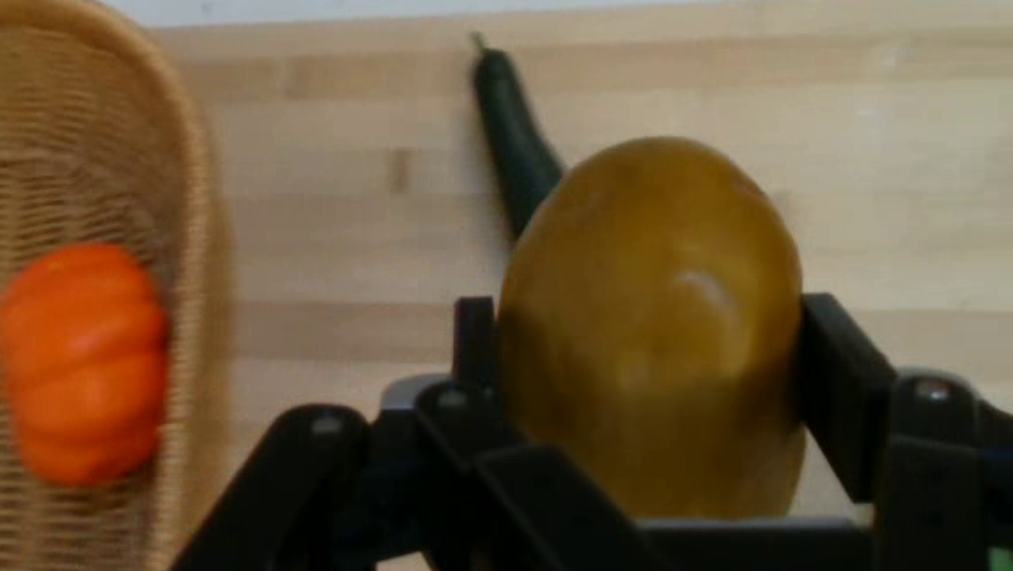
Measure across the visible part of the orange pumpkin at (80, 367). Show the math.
Real size ≈ 8.0 cm
Endpoints: (80, 245), (80, 484)
Apparent size = 484 - 245 = 239 px
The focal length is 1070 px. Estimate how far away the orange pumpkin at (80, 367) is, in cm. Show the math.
Depth = focal length * real size / apparent size = 1070 * 8.0 / 239 = 35.8 cm
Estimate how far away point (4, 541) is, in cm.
39.9
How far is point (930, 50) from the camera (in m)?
0.431
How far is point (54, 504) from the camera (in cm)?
40.2
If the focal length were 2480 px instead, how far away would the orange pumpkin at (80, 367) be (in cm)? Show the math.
Depth = focal length * real size / apparent size = 2480 * 8.0 / 239 = 83.0 cm
